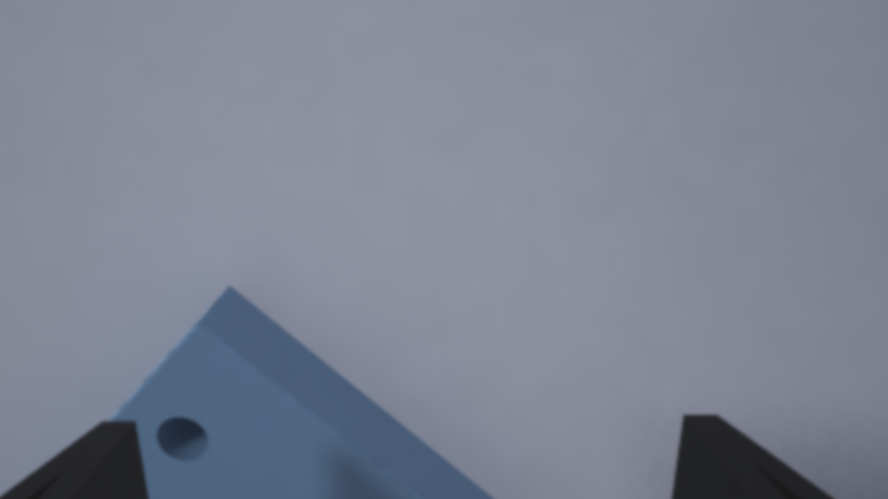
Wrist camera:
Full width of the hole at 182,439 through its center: 10 millimetres
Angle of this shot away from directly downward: 19°
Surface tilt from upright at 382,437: 0°
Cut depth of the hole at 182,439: 9 millimetres
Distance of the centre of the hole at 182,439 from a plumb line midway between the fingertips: 50 millimetres
